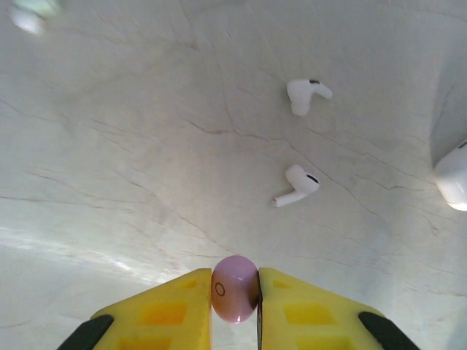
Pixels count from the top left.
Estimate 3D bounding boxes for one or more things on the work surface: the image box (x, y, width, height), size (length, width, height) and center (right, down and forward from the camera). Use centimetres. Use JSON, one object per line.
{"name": "white wireless earbud", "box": [287, 79, 46, 38], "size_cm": [2.9, 2.2, 1.5], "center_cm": [4.9, -5.3, 18.4]}

